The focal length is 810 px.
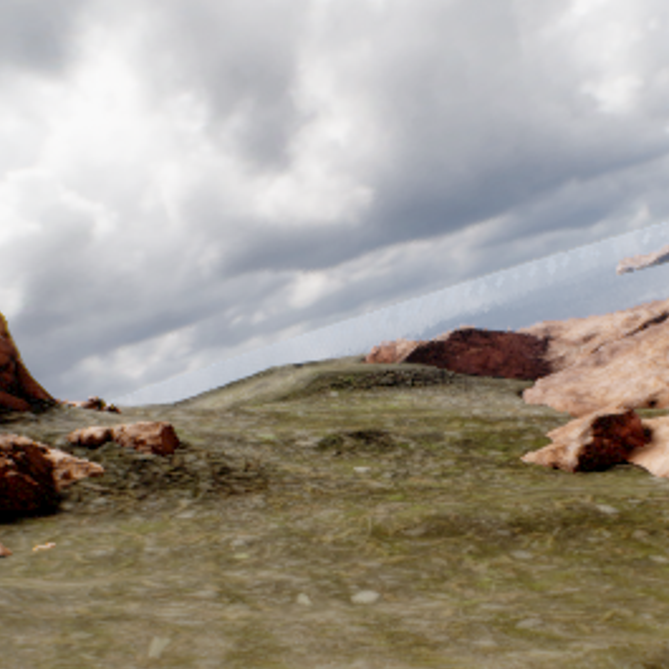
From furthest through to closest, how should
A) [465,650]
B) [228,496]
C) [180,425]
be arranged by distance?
1. [180,425]
2. [228,496]
3. [465,650]

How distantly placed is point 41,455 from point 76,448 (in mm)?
2299

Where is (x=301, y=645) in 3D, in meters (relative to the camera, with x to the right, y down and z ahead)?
(-0.67, 6.49, 15.90)

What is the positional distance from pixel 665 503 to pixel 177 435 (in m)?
25.5

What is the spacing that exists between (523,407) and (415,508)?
37.6 metres

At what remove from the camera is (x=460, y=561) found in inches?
1104

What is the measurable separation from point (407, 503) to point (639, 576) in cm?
1278

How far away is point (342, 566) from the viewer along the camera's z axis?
27364mm

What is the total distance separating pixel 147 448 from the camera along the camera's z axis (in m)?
40.4

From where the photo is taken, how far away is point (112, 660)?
1410 centimetres

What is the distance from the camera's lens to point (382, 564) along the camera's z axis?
27.8 meters

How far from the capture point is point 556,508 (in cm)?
3413

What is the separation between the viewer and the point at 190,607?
20.7 meters

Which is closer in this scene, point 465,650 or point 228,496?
point 465,650

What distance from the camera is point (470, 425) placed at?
201 feet

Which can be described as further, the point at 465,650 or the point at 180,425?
the point at 180,425

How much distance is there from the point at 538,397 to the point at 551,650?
61.6m

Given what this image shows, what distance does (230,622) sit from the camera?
18369 millimetres

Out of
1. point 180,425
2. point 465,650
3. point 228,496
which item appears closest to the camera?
point 465,650

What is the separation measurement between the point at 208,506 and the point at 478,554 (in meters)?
13.1

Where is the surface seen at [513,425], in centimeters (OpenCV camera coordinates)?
(1405, 748, 6158)

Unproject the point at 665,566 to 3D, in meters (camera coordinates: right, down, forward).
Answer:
(11.86, 8.40, 27.08)
